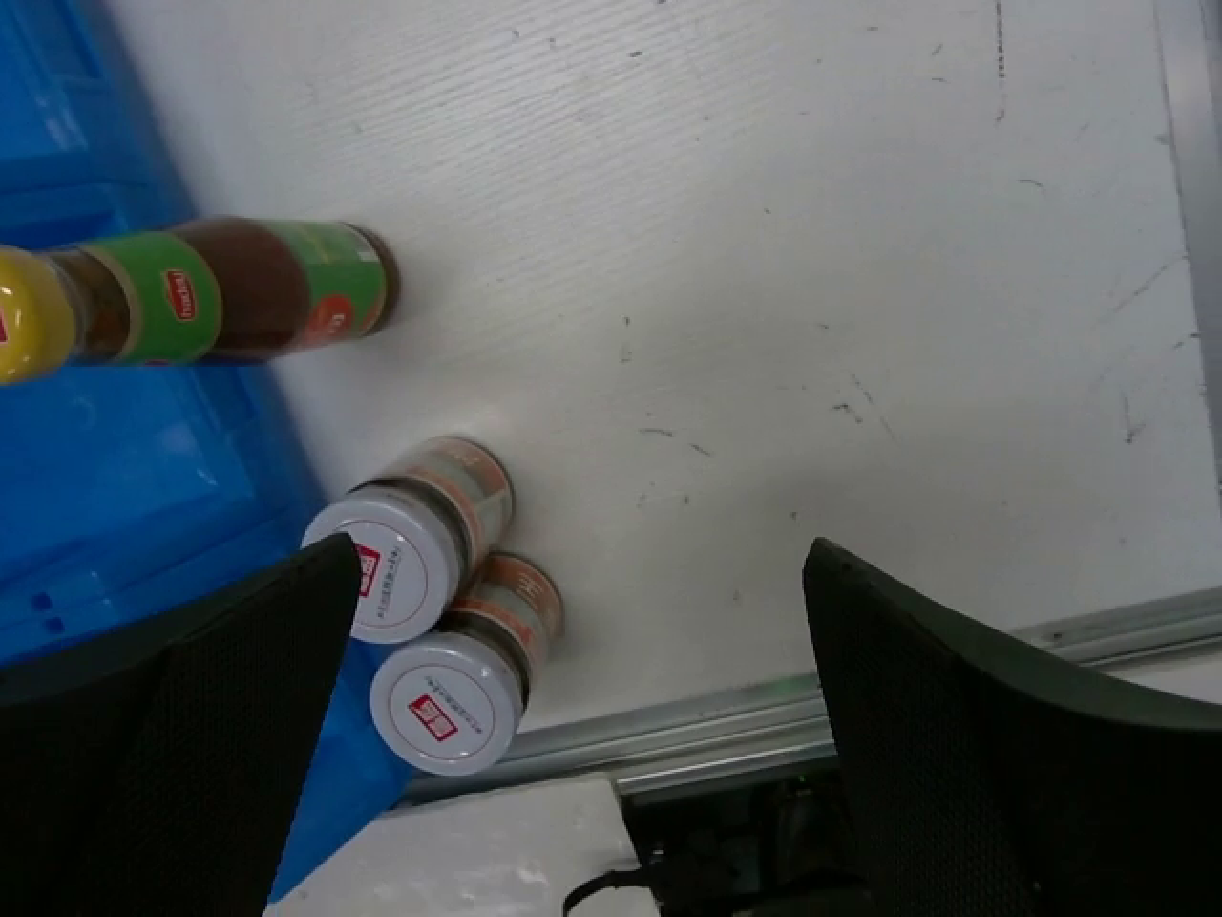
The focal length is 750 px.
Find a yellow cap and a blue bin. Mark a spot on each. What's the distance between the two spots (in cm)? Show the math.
Yellow cap: pixel (35, 310), depth ≈ 17.3 cm
Blue bin: pixel (155, 486), depth ≈ 39.4 cm
Offset across the image ≈ 11.7 cm
Depth offset = 39.4 - 17.3 = 22.1 cm
Straight-line distance = √(offset across the image² + depth offset²) = √(11.7² + 22.1²) = 25.0 cm
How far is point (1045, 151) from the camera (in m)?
0.296
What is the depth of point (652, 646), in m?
0.385
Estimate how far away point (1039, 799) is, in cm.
6.7
